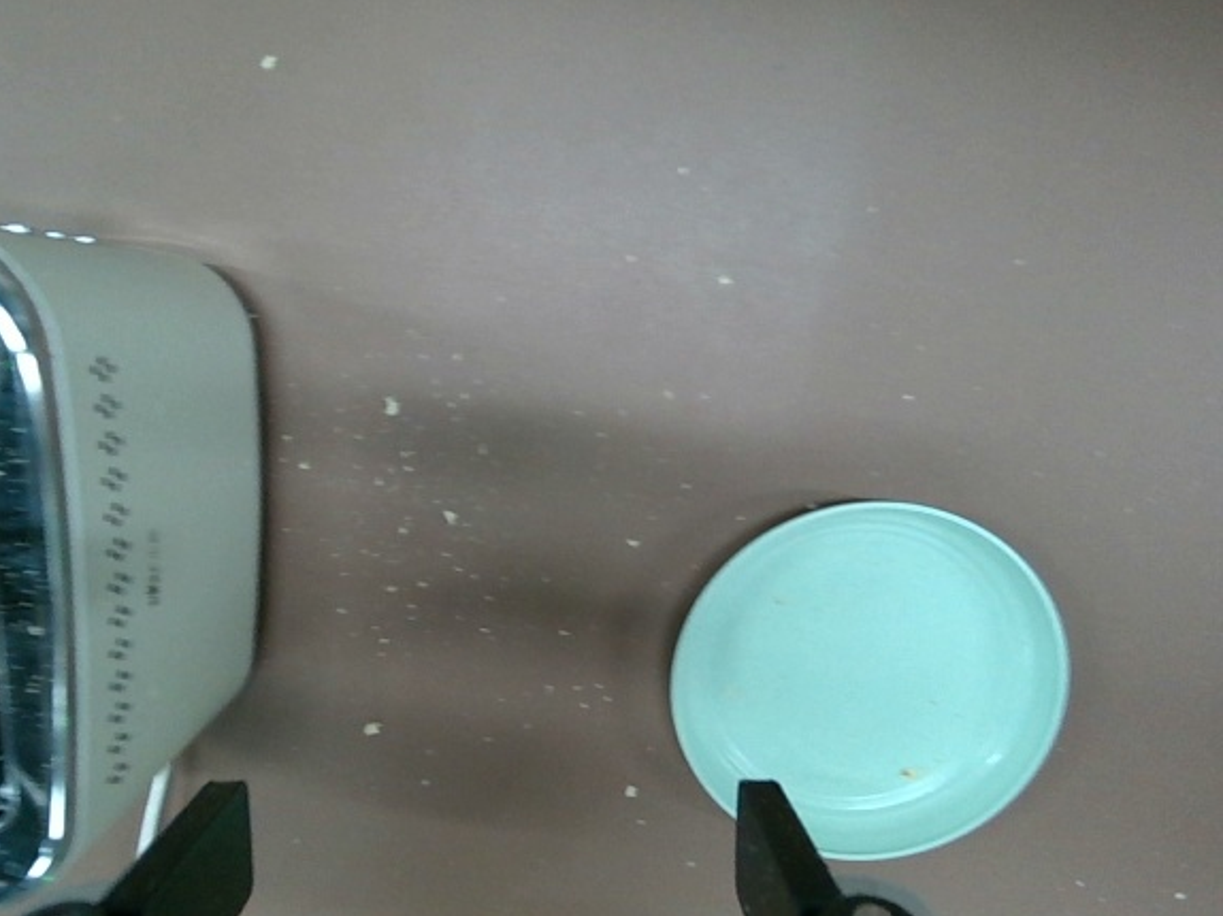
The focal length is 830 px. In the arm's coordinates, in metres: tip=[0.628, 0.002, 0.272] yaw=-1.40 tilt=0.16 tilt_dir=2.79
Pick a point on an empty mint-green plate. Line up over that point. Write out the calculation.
Empty mint-green plate: at (870, 680)
Spot straight below the gripper: (571, 483)
Error right in the picture ≈ 0.160 m
Error up in the picture ≈ -0.108 m
Picture right, in the arm's axes = (cos(yaw), sin(yaw)) = (cos(-1.40), sin(-1.40)) = (0.170, -0.985)
Picture up, in the arm's axes = (-sin(yaw), cos(yaw)) = (0.985, 0.170)
Move = error right × picture right + error up × picture up = 0.160 × (0.170, -0.985) + (-0.108) × (0.985, 0.170) = (-0.079, -0.176) m
New position = tip + move = (0.628, 0.002) + (-0.079, -0.176) = (0.549, -0.174) m
Length of the move = √((-0.079)² + (-0.176)²) = 0.193 m
Already lined up (within 0.02 m)? 0.193 ≥ 0.02, so no
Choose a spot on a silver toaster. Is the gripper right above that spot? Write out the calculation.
Silver toaster: at (135, 544)
Spot straight below the gripper: (571, 483)
Error right in the picture ≈ -0.159 m
Error up in the picture ≈ 0.009 m, ignoring height (the point only appears below the landing spot because of the viewpoint)
Picture right, in the arm's axes = (cos(yaw), sin(yaw)) = (cos(-1.40), sin(-1.40)) = (0.170, -0.985)
Picture up, in the arm's axes = (-sin(yaw), cos(yaw)) = (0.985, 0.170)
Move = error right × picture right + error up × picture up = -0.159 × (0.170, -0.985) + 0.009 × (0.985, 0.170) = (-0.018, 0.158) m
New position = tip + move = (0.628, 0.002) + (-0.018, 0.158) = (0.610, 0.160) m
Length of the move = √((-0.018)² + 0.158²) = 0.159 m
Lined up (within 0.02 m)? 0.159 ≥ 0.02, so no
